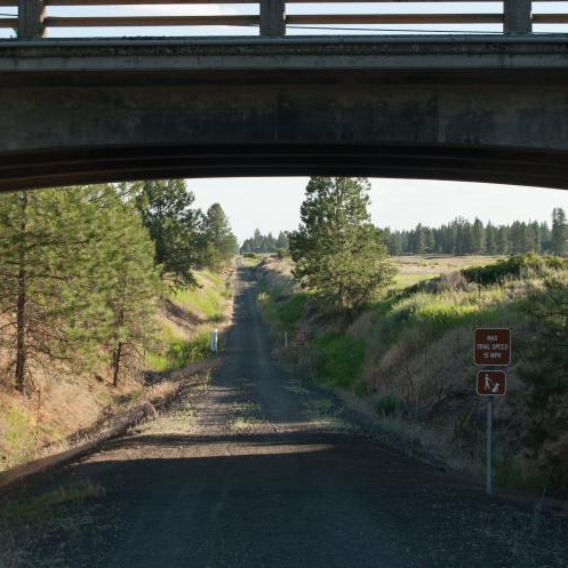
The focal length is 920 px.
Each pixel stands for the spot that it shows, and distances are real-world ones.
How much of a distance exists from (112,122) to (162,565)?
6206 millimetres

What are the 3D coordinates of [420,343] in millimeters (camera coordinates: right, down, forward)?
(5125, 2225, 34867)

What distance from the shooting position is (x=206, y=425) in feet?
83.7

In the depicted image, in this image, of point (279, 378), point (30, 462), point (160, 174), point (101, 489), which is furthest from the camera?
point (279, 378)

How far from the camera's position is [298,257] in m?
60.9

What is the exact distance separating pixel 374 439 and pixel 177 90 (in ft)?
41.7

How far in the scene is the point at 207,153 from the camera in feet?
50.3

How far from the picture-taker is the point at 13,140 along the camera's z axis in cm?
1268

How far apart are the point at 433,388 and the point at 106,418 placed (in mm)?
12421

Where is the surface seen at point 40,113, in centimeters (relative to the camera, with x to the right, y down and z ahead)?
(-342, -239, 1268)

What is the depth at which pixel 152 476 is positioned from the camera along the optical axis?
1600 cm

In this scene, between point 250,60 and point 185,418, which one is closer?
point 250,60

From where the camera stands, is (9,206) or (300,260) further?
(300,260)

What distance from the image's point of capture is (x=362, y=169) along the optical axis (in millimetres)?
17986

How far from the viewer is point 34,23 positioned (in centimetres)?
1210

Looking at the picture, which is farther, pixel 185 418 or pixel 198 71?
pixel 185 418

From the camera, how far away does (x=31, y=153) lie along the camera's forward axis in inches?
520

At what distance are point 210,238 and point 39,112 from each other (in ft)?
186

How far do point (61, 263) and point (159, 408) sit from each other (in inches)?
258

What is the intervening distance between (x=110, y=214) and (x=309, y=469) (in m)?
19.7

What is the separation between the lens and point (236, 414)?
28609 millimetres

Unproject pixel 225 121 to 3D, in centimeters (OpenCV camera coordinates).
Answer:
(-83, -230, 1287)

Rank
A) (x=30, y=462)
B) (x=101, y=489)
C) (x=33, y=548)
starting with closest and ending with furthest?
(x=33, y=548)
(x=101, y=489)
(x=30, y=462)
